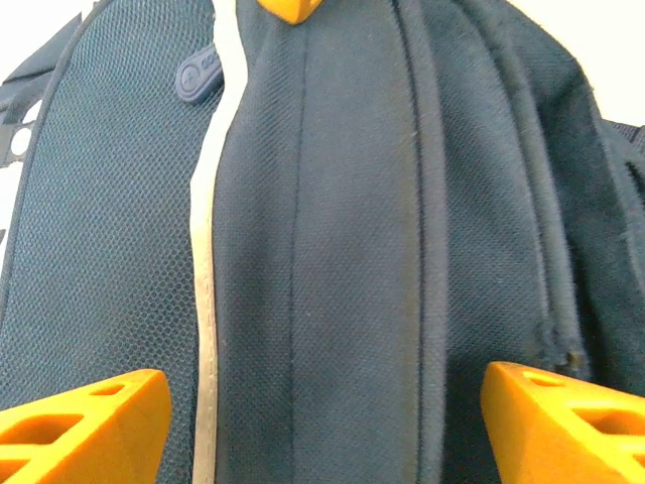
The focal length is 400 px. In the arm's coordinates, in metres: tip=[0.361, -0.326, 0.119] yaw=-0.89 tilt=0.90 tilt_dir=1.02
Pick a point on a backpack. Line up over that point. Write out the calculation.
Backpack: at (419, 217)
Where the gripper would land: (329, 388)
Offset right in the picture: about 0.026 m
Offset up in the picture: about 0.035 m
Picture right, in the arm's axes = (cos(yaw), sin(yaw)) = (cos(-0.89), sin(-0.89)) = (0.629, -0.777)
Picture up, in the arm's axes = (-sin(yaw), cos(yaw)) = (0.777, 0.629)
Move = offset right * picture right + offset up * picture up = 0.026 * (0.629, -0.777) + 0.035 * (0.777, 0.629) = (0.044, 0.002) m
Target = tip + move = (0.361, -0.326) + (0.044, 0.002) = (0.405, -0.324) m
Length of the move = sqrt(0.044^2 + 0.002^2) = 0.044 m
Lined up before the move (within 0.02 m)? 0.044 >= 0.02, so no
